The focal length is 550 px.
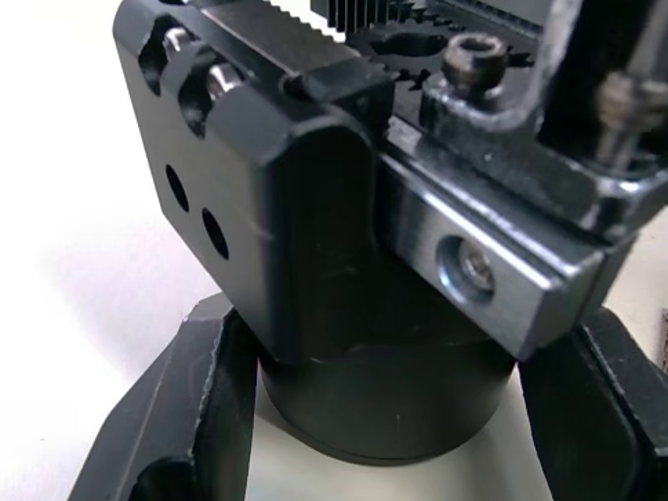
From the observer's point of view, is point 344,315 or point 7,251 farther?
point 7,251

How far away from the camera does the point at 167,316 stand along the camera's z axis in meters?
0.111

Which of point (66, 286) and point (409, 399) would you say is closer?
point (409, 399)

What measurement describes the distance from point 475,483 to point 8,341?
91 millimetres

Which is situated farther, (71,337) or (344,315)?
(71,337)

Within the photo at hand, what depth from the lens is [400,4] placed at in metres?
0.078

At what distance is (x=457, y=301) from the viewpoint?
54 mm

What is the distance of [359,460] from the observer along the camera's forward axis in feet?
0.298

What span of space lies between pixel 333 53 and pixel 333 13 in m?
0.028

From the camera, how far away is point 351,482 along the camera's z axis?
92 millimetres

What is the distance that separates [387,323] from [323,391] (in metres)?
0.016

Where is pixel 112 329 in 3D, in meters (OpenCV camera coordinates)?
(-0.044, 0.015, 0.108)

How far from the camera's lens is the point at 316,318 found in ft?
0.207

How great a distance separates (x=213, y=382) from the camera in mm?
65

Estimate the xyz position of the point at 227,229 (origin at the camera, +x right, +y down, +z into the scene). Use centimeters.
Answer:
(-1.2, -0.2, 6.2)

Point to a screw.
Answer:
[472,65]

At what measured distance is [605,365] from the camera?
6.5 centimetres
